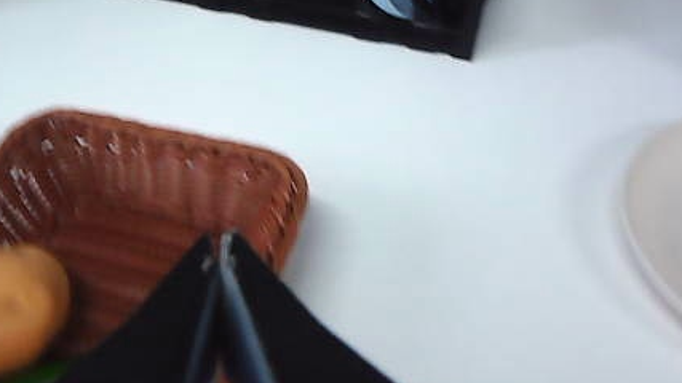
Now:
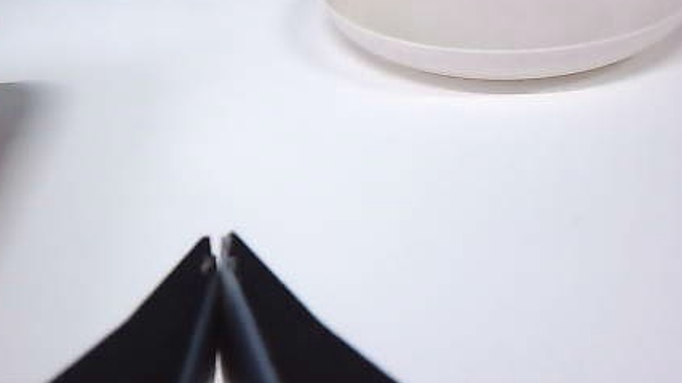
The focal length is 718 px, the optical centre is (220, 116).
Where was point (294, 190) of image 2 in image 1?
out of view
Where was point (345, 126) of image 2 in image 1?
[626, 377]
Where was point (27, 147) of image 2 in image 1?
[315, 289]
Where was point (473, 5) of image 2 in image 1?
out of view
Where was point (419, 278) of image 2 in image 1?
out of view
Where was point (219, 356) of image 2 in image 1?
on the gripper
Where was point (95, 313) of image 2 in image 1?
out of view
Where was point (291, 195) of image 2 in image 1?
out of view
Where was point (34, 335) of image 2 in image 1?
out of view
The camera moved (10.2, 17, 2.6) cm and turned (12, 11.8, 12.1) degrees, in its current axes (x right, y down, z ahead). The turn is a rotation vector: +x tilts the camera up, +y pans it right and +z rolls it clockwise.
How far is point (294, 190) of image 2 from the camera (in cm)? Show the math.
In image 1: out of view, so can't triangulate
Depth by eye ≈ 31.6 cm
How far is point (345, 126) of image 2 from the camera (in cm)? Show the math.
In image 1: (626, 377)
Lens distortion: small
Without the rotation = (626, 377) rotated by (-12, -11.8, -12.1) degrees = (534, 447)
Parallax in y = 447 - 126 = 321 px
Pixels from centre = 447 - 116 = 331 px
Depth = (focal length * move down - pixels from centre * move ahead) / parallax = (718 * 17 - 331 * 2.6) / 321 = (12206 - 860.6) / 321 = 11345.4 / 321 = 35.3 cm
